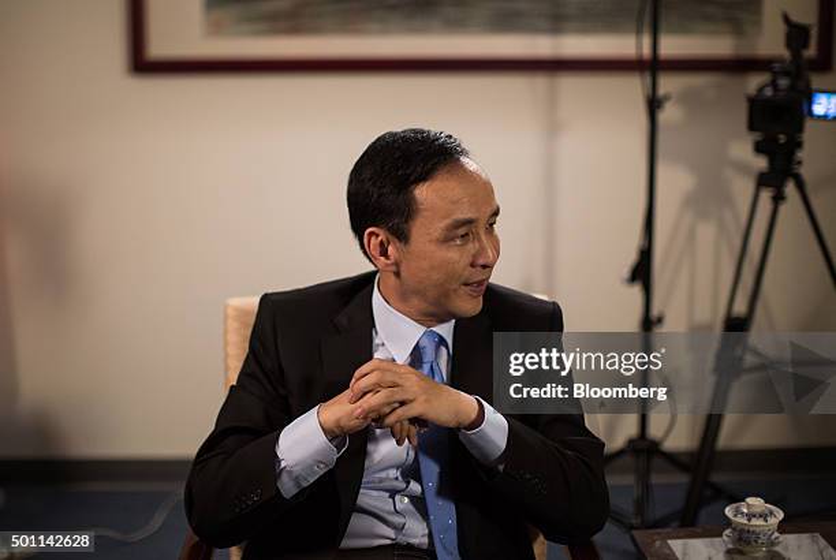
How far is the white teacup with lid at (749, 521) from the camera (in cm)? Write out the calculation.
Opposite edges: (724, 514), (784, 514)
Real size ≈ 9.0 cm
Size in the image = 784 - 724 = 60 px
Focal length ≈ 1060 px
Distance = focal length × real size / size in the image = 1060 × 9.0 / 60 = 159.0 cm
